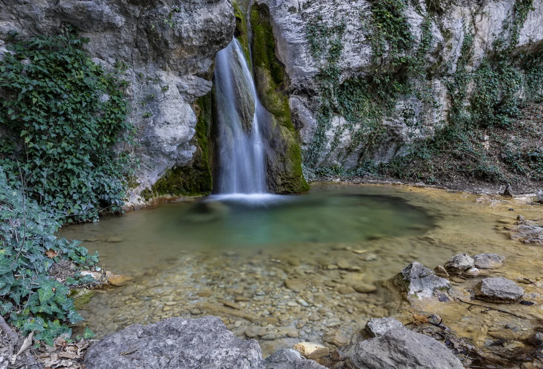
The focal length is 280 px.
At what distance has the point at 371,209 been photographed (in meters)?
6.87

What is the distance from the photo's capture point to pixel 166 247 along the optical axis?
417cm

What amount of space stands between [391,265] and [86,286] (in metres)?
3.55

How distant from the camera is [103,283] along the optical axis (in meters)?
3.04

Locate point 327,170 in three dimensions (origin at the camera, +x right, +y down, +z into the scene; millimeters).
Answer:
(2317, -592, 11594)

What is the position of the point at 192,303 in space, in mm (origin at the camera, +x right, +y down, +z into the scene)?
(-761, 1155, 2738)

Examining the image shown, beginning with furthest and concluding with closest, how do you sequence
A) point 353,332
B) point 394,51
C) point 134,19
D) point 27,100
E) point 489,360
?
point 394,51 → point 134,19 → point 27,100 → point 353,332 → point 489,360

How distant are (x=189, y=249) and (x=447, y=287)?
3254 mm

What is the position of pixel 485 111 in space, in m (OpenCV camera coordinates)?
(9.31, -3.19, 12.32)

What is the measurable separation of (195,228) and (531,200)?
28.1 ft

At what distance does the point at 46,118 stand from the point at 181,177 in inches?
137

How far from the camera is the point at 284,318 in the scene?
2.52m

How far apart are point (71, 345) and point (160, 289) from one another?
1.06 metres

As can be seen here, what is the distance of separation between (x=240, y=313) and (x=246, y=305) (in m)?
0.13

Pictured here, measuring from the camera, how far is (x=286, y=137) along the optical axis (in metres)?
9.25

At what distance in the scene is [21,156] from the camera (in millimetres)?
4660

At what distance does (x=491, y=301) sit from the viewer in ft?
8.71

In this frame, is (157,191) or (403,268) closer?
(403,268)

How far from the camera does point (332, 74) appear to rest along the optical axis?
33.6 feet

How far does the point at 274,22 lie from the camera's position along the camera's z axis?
33.8ft

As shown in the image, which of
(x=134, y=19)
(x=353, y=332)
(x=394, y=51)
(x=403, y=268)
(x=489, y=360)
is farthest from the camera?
(x=394, y=51)

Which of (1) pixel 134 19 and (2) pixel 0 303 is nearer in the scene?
(2) pixel 0 303

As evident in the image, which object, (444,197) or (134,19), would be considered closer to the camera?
(134,19)
